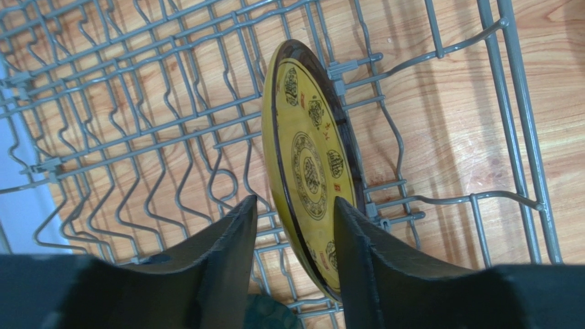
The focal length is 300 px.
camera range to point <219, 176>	273 mm
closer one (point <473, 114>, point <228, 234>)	point <228, 234>
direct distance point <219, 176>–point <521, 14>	272 mm
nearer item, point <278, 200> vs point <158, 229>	point <278, 200>
